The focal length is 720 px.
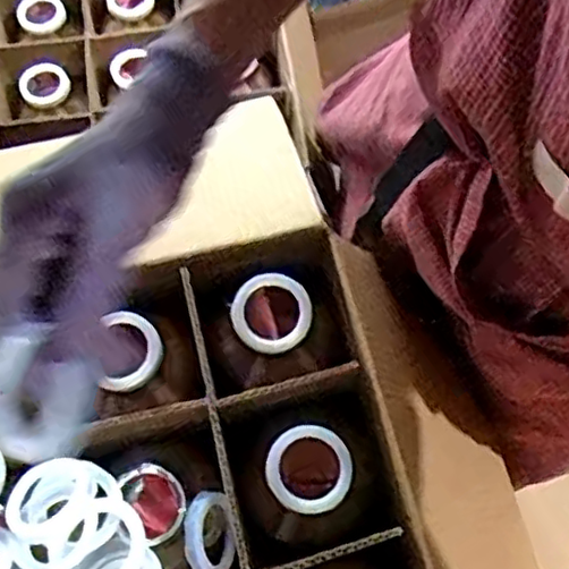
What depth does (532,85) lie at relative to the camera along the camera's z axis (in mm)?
270

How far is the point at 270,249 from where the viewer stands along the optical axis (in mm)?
543

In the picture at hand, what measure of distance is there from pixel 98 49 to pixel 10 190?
2.070 ft

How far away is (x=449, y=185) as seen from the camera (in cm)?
45.4

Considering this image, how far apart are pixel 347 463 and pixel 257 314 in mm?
132

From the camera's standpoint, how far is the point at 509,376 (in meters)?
0.53

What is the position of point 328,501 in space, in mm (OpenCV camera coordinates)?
(29, 144, 469)

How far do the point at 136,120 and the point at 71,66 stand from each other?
607mm

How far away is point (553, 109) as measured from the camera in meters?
0.27

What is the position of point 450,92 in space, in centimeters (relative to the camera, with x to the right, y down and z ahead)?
(7.0, -8.1, 30.9)

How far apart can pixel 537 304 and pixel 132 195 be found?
0.855 feet

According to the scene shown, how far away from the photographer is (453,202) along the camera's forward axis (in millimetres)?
454

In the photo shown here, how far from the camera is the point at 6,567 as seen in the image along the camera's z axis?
441 millimetres

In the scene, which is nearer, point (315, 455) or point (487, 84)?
point (487, 84)

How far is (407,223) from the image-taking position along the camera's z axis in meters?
0.49

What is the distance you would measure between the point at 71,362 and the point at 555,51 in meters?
0.39

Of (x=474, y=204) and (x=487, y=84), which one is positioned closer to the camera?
(x=487, y=84)

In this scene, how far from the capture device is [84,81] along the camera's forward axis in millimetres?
864

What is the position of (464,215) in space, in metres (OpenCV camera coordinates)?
(0.111, -0.042, 0.450)

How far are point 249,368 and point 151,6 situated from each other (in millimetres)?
556
